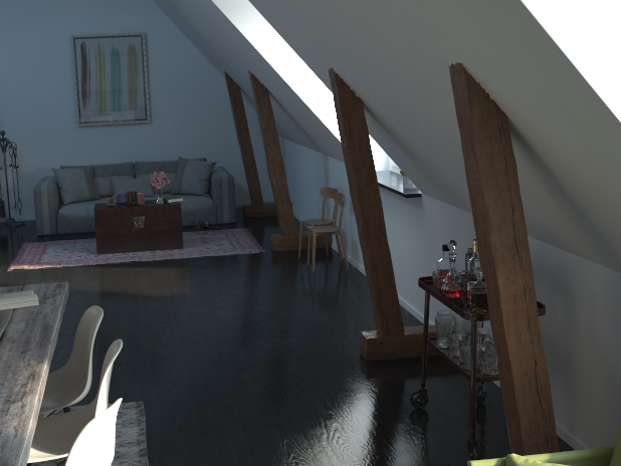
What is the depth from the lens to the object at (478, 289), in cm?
413.9
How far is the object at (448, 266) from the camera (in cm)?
442.4
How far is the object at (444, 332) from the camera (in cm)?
464.9
